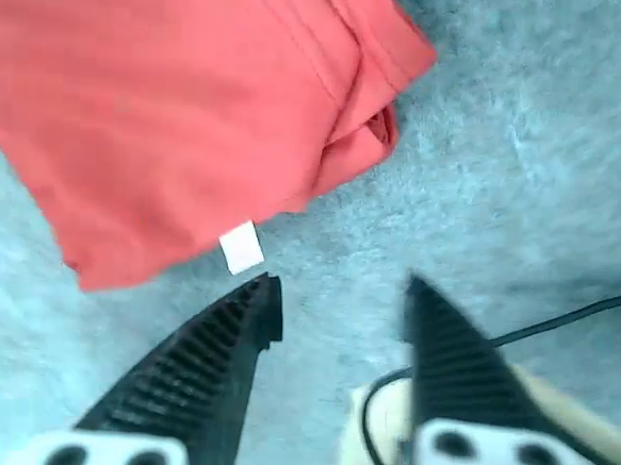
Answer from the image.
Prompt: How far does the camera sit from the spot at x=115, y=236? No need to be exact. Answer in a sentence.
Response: The depth at the spot at x=115, y=236 is 21 centimeters.

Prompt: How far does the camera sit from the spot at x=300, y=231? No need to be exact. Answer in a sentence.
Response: The depth at the spot at x=300, y=231 is 21 centimeters.

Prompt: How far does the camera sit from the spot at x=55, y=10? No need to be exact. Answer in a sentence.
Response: The depth at the spot at x=55, y=10 is 20 centimeters.

